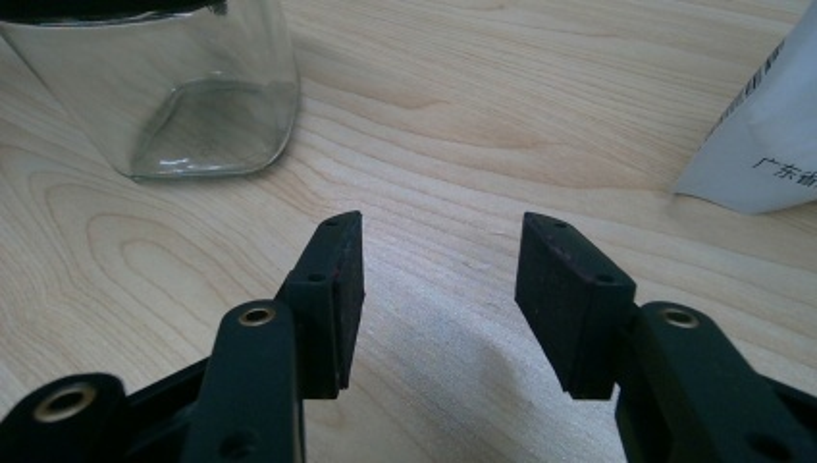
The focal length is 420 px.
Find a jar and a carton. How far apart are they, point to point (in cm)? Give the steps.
Jar: at (182, 87), depth ≈ 13.4 cm
Carton: at (762, 136), depth ≈ 12.5 cm
Gap across the image ≈ 18.0 cm
Depth gap = 13.4 - 12.5 = 0.9 cm
Total distance = √(gap across the image² + depth gap²) = √(18.0² + 0.9²) = 18.0 cm
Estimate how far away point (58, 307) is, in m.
0.134
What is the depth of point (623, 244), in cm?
14.1
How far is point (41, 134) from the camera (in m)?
0.189
